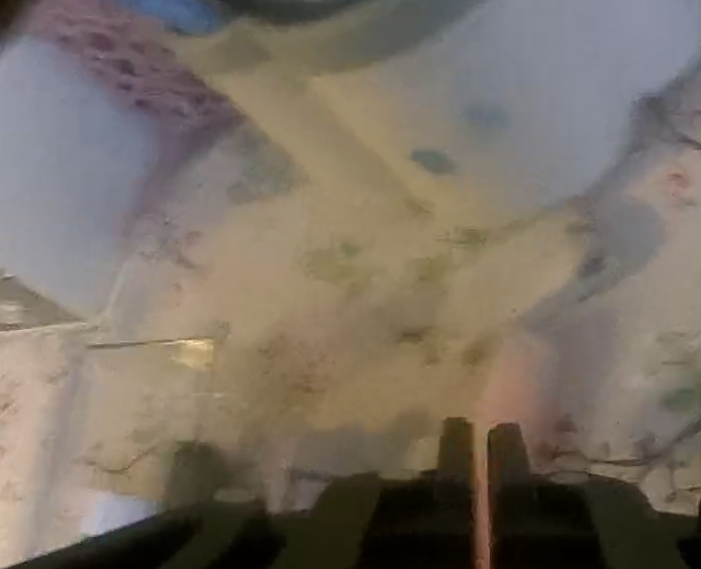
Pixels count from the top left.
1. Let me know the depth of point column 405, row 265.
approximately 23.2cm
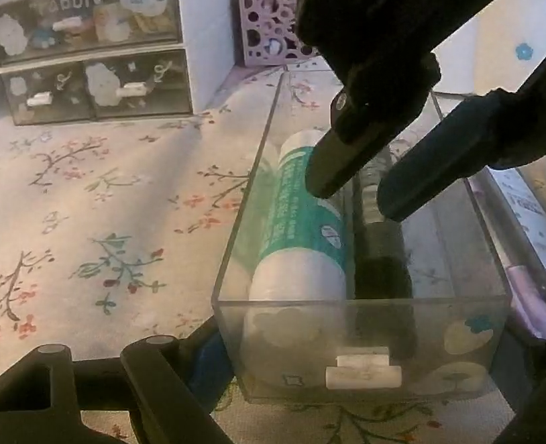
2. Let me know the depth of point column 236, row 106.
approximately 29.5cm
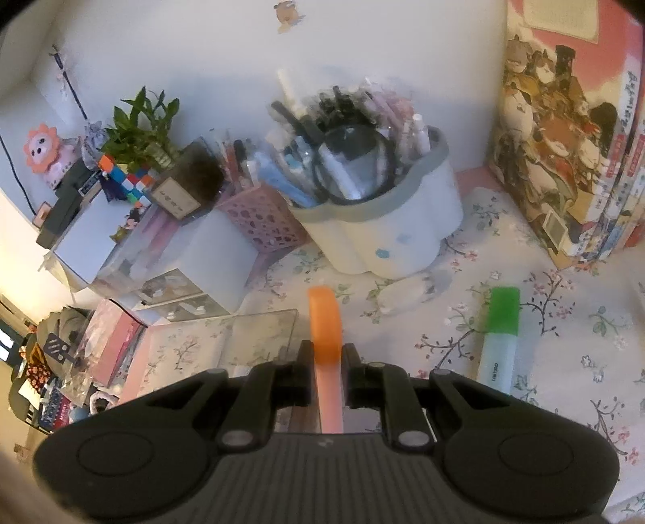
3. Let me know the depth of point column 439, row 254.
approximately 25.6cm
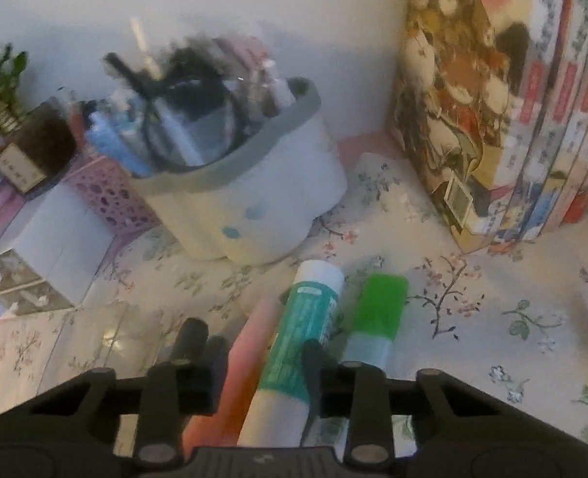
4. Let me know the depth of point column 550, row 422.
approximately 12.0cm
